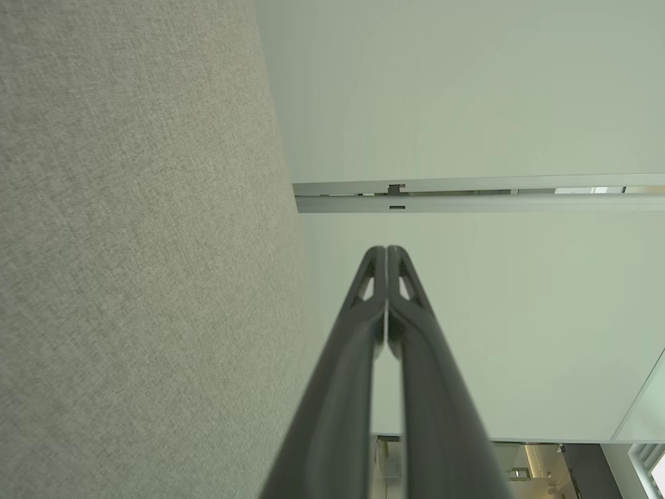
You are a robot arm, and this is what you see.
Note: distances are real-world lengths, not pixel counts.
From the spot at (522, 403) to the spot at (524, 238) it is fifty-nine centimetres.
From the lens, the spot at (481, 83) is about fifty-seven centimetres away.
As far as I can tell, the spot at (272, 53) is sixty-two centimetres from the camera.
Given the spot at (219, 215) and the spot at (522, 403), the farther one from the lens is the spot at (522, 403).
